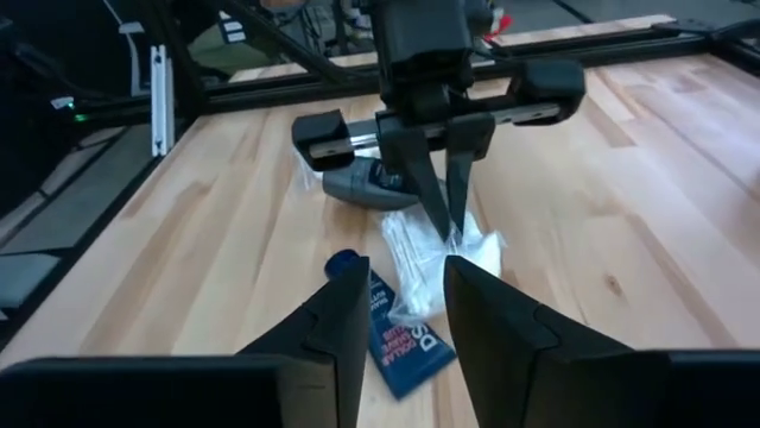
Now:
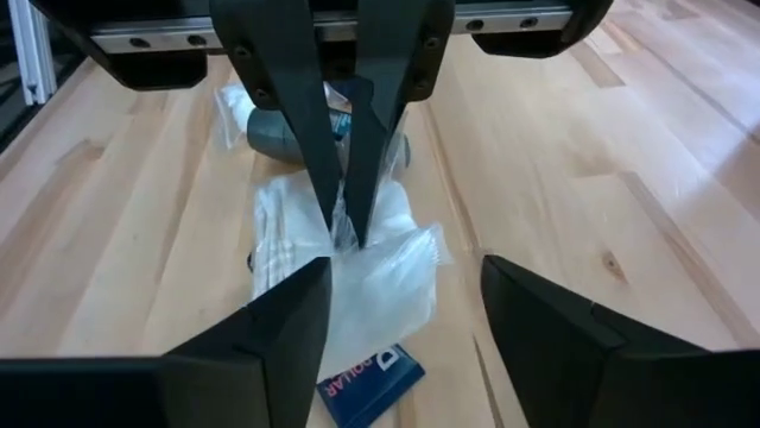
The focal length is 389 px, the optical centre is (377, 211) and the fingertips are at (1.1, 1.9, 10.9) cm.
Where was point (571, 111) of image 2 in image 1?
[587, 166]
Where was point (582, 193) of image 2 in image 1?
[592, 230]
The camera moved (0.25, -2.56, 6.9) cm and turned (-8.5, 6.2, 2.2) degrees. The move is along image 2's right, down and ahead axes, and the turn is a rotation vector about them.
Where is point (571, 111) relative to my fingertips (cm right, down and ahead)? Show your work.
In image 1: (587, 166)
Lens distortion: small
Corrected for the turn = (587, 166) rotated by (8.5, -6.2, -2.2) degrees = (538, 103)
Disparity in x = 538 − 571 = -33 px
Pixels from centre = 538 − 377 = 161 px
Depth = (focal length × move right − pixels from centre × move ahead) ÷ disparity = (389 × 0.25 − 161 × 6.9) ÷ (-33) = (97.25 − 1110.9) ÷ (-33) = -1013.65 ÷ (-33) = 30.7 cm
Right of the camera = (x − centre x) × depth ÷ focal length = (571 − 377) × 30.7 ÷ 389 = 15.3 cm
Down from the camera = (y − centre y) × depth ÷ focal length = (111 − 211) × 30.7 ÷ 389 = -7.9 cm
From the fingertips = (right, down, depth) − fingertips = (15.3, -7.9, 30.7) − (1.1, 1.9, 10.9) = (14.2, -9.8, 19.8) cm
Is that point where the fingertips would close? no
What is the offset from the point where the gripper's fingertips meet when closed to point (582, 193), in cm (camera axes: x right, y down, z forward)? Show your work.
In image 1: (592, 230)
Lens distortion: small
Corrected for the turn = (592, 230) rotated by (8.5, -6.2, -2.2) degrees = (540, 165)
Disparity in x = 540 − 582 = -42 px
Pixels from centre = 540 − 377 = 163 px
Depth = (focal length × move right − pixels from centre × move ahead) ÷ disparity = (389 × 0.25 − 163 × 6.9) ÷ (-42) = (97.25 − 1124.7) ÷ (-42) = -1027.45 ÷ (-42) = 24.5 cm
Right of the camera = (x − centre x) × depth ÷ focal length = (582 − 377) × 24.5 ÷ 389 = 12.9 cm
Down from the camera = (y − centre y) × depth ÷ focal length = (193 − 211) × 24.5 ÷ 389 = -1.1 cm
From the fingertips = (right, down, depth) − fingertips = (12.9, -1.1, 24.5) − (1.1, 1.9, 10.9) = (11.8, -3.0, 13.6) cm
Is that point where the fingertips would close? no
